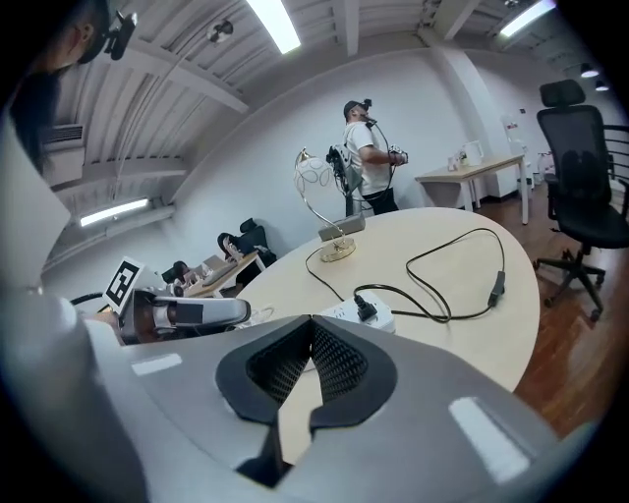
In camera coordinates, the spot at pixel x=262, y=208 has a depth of 85 inches.
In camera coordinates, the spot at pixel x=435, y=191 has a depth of 60 inches.
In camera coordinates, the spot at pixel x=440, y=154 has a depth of 55 inches.
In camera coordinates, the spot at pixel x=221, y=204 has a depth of 88 inches.
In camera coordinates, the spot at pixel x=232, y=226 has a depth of 92 inches.
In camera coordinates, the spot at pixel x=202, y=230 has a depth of 98 inches.
